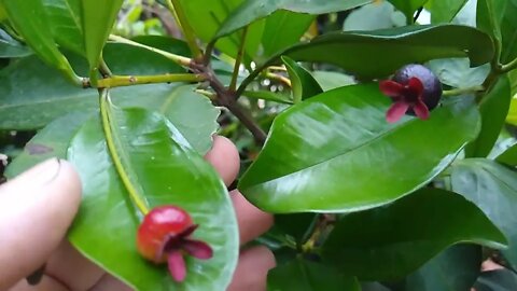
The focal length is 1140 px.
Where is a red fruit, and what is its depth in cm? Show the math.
Pixel: (170, 239)
Opposite edges: (147, 215), (201, 259)
Size in the image = sqrt((201 - 147)^2 + (259 - 215)^2) = 70 px
Physical size: about 2.0 cm
Distance from the camera = focal length * physical size / size in the image = 1140 * 2.0 / 70 = 32.6 cm
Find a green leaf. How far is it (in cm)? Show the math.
Pixel: (353, 153)
Opposite edges: (241, 179), (476, 125)
Size in the image = sqrt((476 - 241)^2 + (179 - 125)^2) = 241 px
Physical size: about 8.0 cm
Distance from the camera = focal length * physical size / size in the image = 1140 * 8.0 / 241 = 37.8 cm
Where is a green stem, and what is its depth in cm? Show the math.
Pixel: (115, 154)
Opposite edges: (100, 91), (144, 215)
Size in the image = sqrt((144 - 100)^2 + (215 - 91)^2) = 132 px
Physical size: about 4.3 cm
Distance from the camera = focal length * physical size / size in the image = 1140 * 4.3 / 132 = 37.1 cm
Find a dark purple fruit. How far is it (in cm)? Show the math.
Pixel: (411, 92)
Opposite edges: (386, 115), (437, 78)
Size in the image = sqrt((437 - 386)^2 + (115 - 78)^2) = 63 px
Physical size: about 2.1 cm
Distance from the camera = focal length * physical size / size in the image = 1140 * 2.1 / 63 = 38.0 cm
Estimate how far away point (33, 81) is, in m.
0.435
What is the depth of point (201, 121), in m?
0.398
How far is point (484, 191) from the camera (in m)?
0.422
